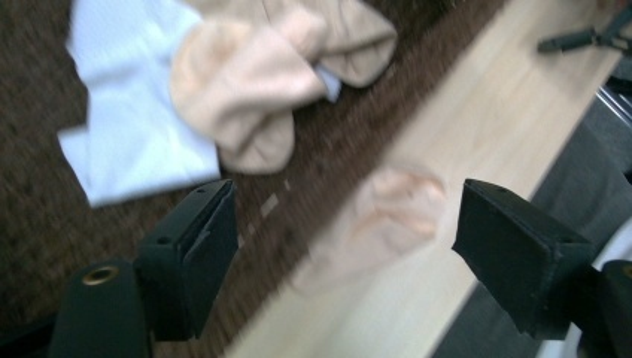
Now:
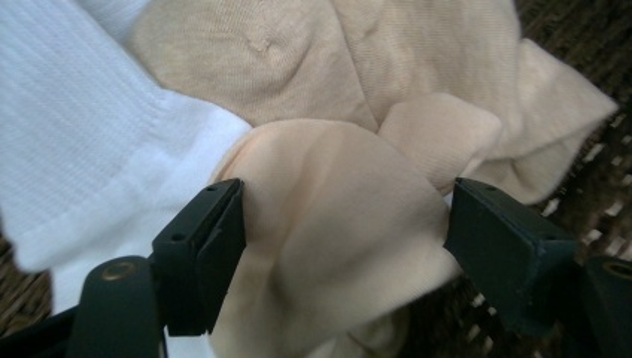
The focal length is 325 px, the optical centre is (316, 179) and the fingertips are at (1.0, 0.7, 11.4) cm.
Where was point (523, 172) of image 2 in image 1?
[354, 63]
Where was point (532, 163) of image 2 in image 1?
[358, 58]
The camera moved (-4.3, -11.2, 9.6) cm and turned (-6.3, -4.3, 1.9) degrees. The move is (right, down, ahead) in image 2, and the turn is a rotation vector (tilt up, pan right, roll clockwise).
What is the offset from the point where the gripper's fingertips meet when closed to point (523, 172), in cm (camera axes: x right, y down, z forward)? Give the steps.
In image 1: (354, 63)
Lens distortion: small
Corrected for the turn = (354, 63) rotated by (6.3, 4.3, -1.9) degrees = (377, 18)
Shift in y = 18 − 172 = -154 px
Pixels from centre = 18 − 179 = -161 px
Depth = (focal length × move down − pixels from centre × move ahead) / shift = (325 × (-11.2) − (-161) × 9.6) / (-154) = (-3640 − (-1545.6)) / (-154) = -2094.4 / (-154) = 13.6 cm
Right of the camera = (x − centre x) × depth / focal length = (523 − 316) × 13.6 / 325 = 8.7 cm
Down from the camera = (y − centre y) × depth / focal length = (172 − 179) × 13.6 / 325 = -0.3 cm
From the fingertips = (right, down, depth) − fingertips = (8.7, -0.3, 13.6) − (1.0, 0.7, 11.4) = (7.7, -1.0, 2.2) cm
Between the fingers? no
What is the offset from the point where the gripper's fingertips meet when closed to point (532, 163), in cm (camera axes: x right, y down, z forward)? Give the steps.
In image 1: (358, 58)
Lens distortion: small
Corrected for the turn = (358, 58) rotated by (6.3, 4.3, -1.9) degrees = (381, 12)
Shift in x = 381 − 532 = -151 px
Pixels from centre = 381 − 316 = 65 px
Depth = (focal length × move right − pixels from centre × move ahead) / shift = (325 × (-4.3) − 65 × 9.6) / (-151) = (-1397.5 − 624) / (-151) = -2021.5 / (-151) = 13.4 cm
Right of the camera = (x − centre x) × depth / focal length = (532 − 316) × 13.4 / 325 = 8.9 cm
Down from the camera = (y − centre y) × depth / focal length = (163 − 179) × 13.4 / 325 = -0.7 cm
From the fingertips = (right, down, depth) − fingertips = (8.9, -0.7, 13.4) − (1.0, 0.7, 11.4) = (7.9, -1.4, 2.0) cm
Between the fingers? no
